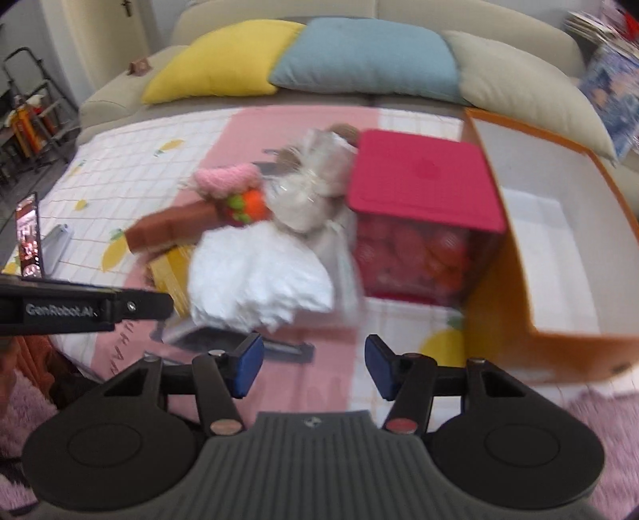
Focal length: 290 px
- which is nearer, the point at (198, 164) or the point at (218, 180)
- the point at (218, 180)
- I'd like to know the distance between the open box near (559, 239) and the point at (376, 327). [inches]
- around 12.2 in
- Work out whether the point at (459, 267) or the open box near (559, 239) is the more distant one.
- the open box near (559, 239)
- how far away is the point at (376, 327) from the camera in this shot
[inches]
- around 11.2 in
- Depth to the point at (232, 216), please. [inches]
- around 13.6 in
- Checking: how far is the point at (254, 102) from my camera right now in inches?
- around 24.3 in
